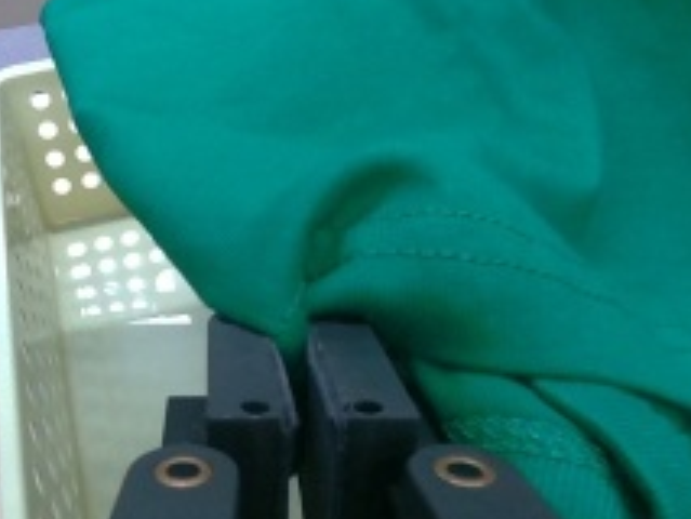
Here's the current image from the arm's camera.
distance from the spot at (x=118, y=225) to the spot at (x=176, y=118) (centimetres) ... 22
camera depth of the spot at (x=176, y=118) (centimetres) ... 15
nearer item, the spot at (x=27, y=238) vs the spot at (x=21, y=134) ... spot at (x=27, y=238)
